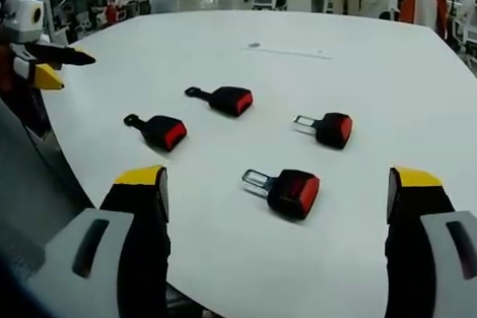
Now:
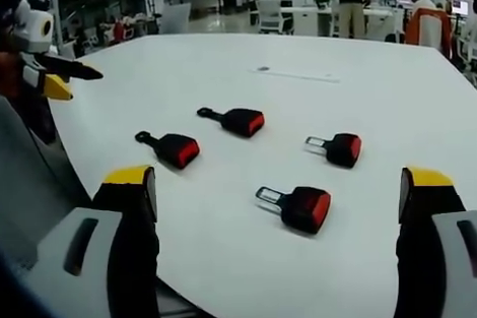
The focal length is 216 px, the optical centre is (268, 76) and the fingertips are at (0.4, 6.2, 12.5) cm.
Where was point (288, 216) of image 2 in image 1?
[274, 200]
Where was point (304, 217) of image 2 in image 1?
[292, 203]
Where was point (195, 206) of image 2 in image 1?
[182, 190]
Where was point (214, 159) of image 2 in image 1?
[201, 139]
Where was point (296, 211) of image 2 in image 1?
[283, 196]
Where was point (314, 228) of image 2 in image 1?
[301, 213]
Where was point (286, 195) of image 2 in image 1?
[273, 178]
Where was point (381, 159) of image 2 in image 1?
[372, 140]
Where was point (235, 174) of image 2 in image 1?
[222, 155]
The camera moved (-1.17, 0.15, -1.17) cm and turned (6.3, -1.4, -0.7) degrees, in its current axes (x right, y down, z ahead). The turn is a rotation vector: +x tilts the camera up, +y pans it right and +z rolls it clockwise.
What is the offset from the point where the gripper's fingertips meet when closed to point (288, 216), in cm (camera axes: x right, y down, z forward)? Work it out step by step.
Same point in image 1: (274, 200)
Lens distortion: too large to triangulate
Depth ~ 19.4 cm
Right of the camera ~ 2.1 cm
Down from the camera ~ 14.9 cm
From the fingertips = (right, down, depth) - fingertips = (2.1, 14.9, 19.4) - (0.4, 6.2, 12.5) = (1.7, 8.7, 6.9) cm
Would closing now pinch that exact spot? no
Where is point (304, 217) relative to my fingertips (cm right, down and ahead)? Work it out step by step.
Same point in image 1: (292, 203)
Lens distortion: too large to triangulate
Depth ~ 18.5 cm
Right of the camera ~ 3.8 cm
Down from the camera ~ 14.5 cm
From the fingertips = (right, down, depth) - fingertips = (3.8, 14.5, 18.5) - (0.4, 6.2, 12.5) = (3.4, 8.3, 6.0) cm
Would closing now pinch that exact spot? no
